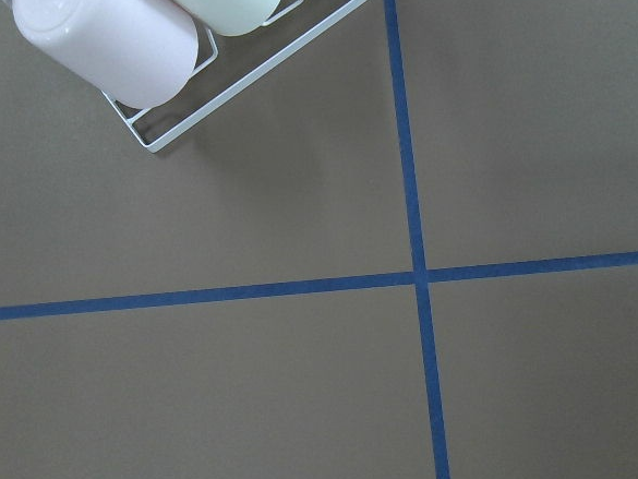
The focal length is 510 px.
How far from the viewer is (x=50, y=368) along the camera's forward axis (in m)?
0.394

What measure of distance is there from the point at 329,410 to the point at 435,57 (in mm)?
290

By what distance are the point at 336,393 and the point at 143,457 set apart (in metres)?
0.151

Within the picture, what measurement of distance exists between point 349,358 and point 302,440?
0.225 ft

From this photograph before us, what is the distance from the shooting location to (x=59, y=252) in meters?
0.405

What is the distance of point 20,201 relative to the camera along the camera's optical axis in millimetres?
412

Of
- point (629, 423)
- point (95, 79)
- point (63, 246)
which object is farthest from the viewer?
point (63, 246)

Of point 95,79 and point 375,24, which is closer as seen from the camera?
point 95,79

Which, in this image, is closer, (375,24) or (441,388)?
(441,388)

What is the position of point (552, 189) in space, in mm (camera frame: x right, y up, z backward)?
(181, 39, -389)

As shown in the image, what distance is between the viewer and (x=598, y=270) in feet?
1.244

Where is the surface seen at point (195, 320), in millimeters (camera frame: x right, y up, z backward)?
(-94, -62, -392)

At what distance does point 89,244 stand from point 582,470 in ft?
1.336

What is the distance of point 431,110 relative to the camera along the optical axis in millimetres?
402

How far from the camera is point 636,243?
1.247 ft

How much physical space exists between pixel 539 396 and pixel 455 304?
0.293ft

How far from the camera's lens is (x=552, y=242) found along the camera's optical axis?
1.259 ft

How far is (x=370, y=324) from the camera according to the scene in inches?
15.12

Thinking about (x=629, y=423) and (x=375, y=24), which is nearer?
(x=629, y=423)

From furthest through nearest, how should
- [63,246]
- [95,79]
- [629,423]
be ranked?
[63,246] → [629,423] → [95,79]

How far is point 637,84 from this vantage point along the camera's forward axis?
395 mm

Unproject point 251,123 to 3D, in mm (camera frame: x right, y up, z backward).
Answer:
(-54, 93, -409)

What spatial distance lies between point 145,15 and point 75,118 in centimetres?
16.7
